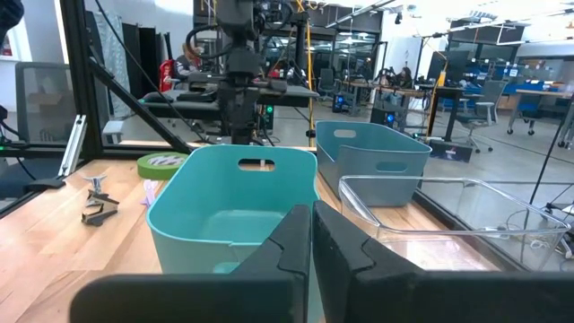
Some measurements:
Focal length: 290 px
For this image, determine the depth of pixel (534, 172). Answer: around 3.5m
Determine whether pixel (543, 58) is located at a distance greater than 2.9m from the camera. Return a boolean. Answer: true
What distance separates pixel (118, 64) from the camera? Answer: around 5.0m
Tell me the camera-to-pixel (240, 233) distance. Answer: around 0.4m
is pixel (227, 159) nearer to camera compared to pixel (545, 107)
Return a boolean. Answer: true
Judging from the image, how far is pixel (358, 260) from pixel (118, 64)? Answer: around 6.0m
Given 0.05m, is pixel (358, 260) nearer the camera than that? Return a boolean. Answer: false
